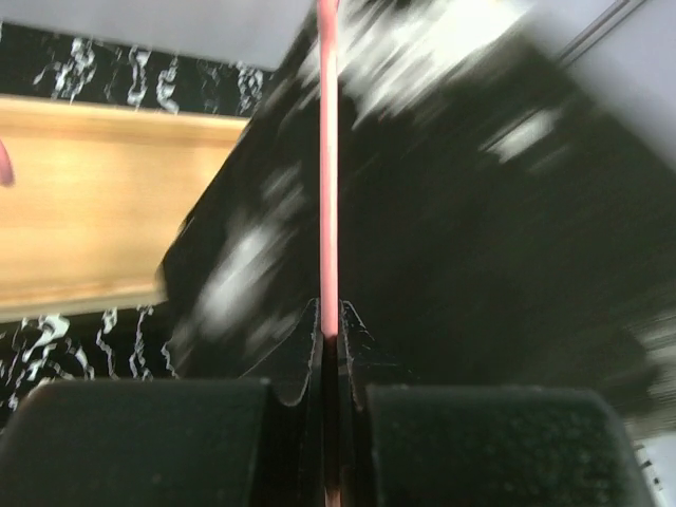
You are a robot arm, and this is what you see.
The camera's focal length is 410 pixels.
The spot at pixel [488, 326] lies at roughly 16 cm from the camera.
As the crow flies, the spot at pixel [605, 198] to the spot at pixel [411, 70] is 9 cm.
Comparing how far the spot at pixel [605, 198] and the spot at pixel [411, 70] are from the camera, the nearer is the spot at pixel [605, 198].
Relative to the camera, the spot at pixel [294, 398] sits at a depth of 7 cm.
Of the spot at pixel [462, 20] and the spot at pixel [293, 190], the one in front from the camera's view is the spot at pixel [462, 20].
